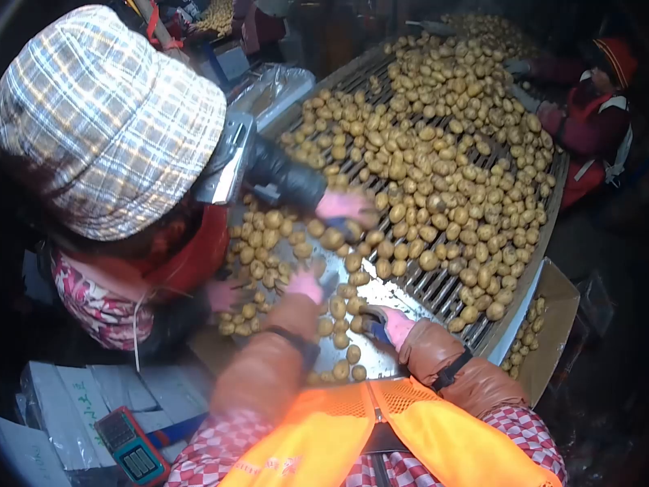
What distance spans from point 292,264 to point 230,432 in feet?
1.635

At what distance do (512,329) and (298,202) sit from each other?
0.681 m

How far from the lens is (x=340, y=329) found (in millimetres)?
605

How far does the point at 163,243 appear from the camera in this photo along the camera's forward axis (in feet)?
1.086

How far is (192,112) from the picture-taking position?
0.167 meters

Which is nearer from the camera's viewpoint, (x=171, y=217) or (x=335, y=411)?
(x=335, y=411)

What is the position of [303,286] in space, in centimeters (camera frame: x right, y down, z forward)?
(-4.9, 10.2, 58.1)

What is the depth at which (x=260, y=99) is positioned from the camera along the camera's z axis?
999mm

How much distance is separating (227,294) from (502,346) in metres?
0.778

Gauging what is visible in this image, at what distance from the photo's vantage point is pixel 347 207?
0.620 meters

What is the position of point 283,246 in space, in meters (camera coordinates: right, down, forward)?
(-0.119, 0.009, 0.721)

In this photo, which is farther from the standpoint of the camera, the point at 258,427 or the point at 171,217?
the point at 171,217

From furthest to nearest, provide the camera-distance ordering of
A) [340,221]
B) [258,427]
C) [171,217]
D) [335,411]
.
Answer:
[340,221], [171,217], [335,411], [258,427]

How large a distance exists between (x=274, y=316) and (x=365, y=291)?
0.267m

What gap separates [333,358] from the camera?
1.979ft

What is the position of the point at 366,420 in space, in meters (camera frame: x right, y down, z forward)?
(0.053, 0.218, 0.248)

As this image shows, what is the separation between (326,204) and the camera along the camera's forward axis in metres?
0.616

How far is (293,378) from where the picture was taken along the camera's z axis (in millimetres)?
398

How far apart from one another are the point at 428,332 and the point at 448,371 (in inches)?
3.36

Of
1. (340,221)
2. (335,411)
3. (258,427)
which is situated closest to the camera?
(258,427)

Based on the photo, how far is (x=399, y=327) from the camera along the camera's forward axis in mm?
455

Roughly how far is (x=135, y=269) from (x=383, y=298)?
0.562 metres
